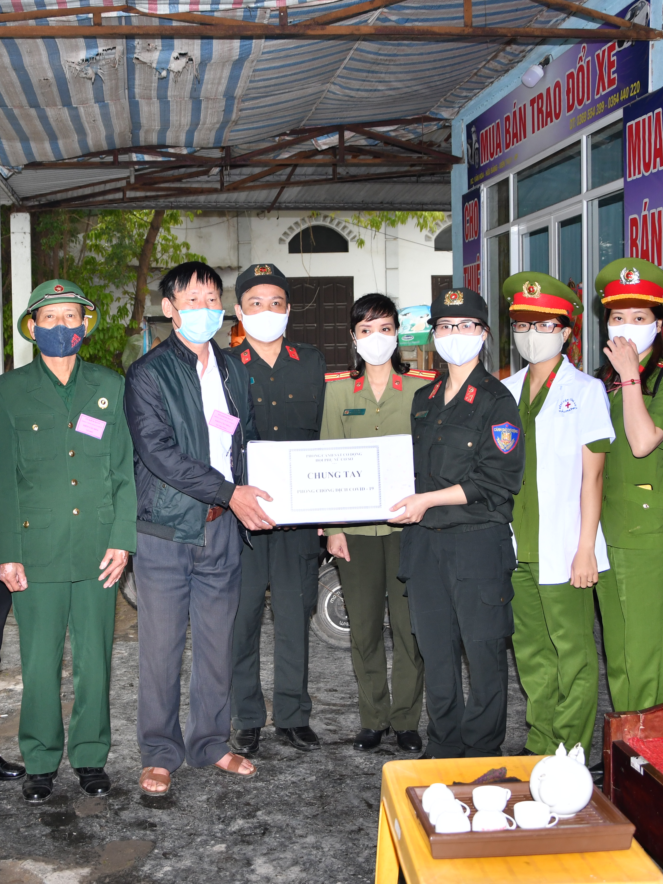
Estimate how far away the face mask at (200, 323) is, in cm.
383.0
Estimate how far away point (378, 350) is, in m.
4.010
